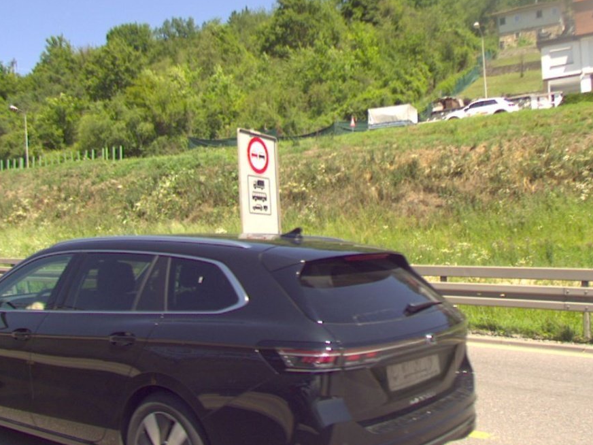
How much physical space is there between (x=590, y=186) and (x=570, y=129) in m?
4.88

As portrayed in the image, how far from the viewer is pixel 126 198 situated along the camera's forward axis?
120 ft

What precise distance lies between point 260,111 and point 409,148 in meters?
28.4

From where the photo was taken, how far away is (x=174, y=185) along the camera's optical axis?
35744mm

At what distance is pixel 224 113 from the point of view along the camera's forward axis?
63.3 m

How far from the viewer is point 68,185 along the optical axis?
140 ft

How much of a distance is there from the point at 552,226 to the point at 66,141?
2266 inches

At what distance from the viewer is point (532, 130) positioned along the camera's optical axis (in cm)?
3145

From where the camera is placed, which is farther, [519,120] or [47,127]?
[47,127]

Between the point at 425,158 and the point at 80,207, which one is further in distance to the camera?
the point at 80,207

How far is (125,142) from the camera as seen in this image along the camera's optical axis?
5990 centimetres

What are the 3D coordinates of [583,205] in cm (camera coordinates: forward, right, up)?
(2464, 1012, 59)

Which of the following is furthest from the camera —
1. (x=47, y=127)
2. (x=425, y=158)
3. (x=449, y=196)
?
(x=47, y=127)

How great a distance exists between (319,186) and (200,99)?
122ft

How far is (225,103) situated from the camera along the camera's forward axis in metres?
66.0

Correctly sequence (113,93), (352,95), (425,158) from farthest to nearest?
(113,93), (352,95), (425,158)

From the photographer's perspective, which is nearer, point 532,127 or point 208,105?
point 532,127

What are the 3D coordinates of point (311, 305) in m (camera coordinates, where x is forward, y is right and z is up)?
(4.78, 0.10, -0.56)

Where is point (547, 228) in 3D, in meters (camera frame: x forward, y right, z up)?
(24.12, 8.69, -0.21)

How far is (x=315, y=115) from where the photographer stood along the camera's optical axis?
60.5 metres

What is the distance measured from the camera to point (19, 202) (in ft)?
137

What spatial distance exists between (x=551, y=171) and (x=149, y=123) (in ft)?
134

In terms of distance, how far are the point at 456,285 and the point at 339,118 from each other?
57.6m
